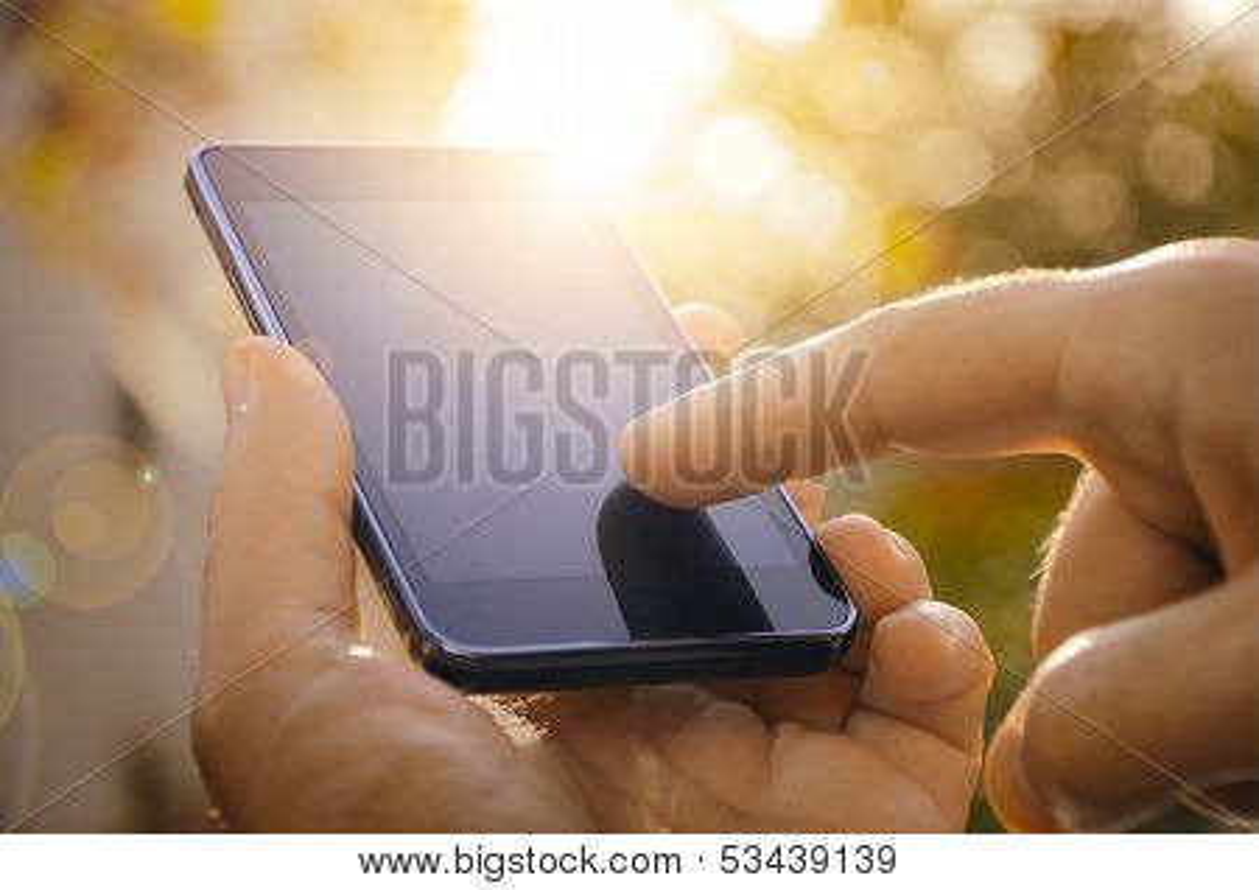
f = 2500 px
In reality, the black smartphone is 59 millimeters wide.
